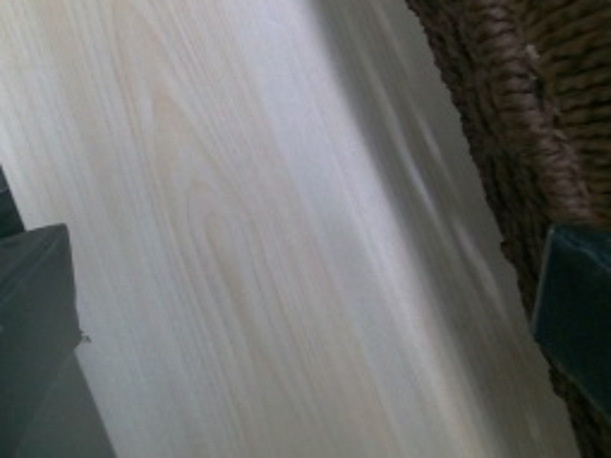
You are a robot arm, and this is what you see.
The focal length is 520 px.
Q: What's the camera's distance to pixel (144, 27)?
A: 19.9 centimeters
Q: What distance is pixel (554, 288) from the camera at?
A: 9.4 centimeters
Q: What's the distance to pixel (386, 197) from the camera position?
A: 20.3 centimeters
